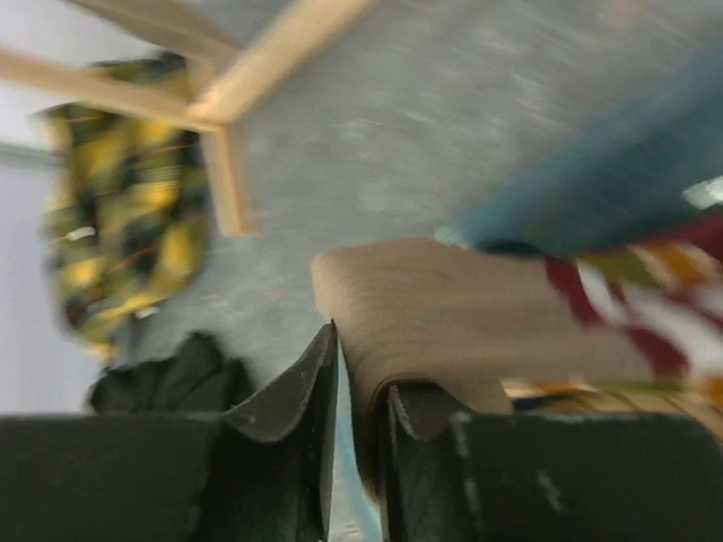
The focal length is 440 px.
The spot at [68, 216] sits 22 inches from the camera.
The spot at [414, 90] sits 14 inches from the camera.
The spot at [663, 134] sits 10 inches from the camera.
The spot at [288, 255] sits 17 inches from the camera.
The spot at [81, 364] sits 31 inches from the camera.
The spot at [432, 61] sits 13 inches from the camera.
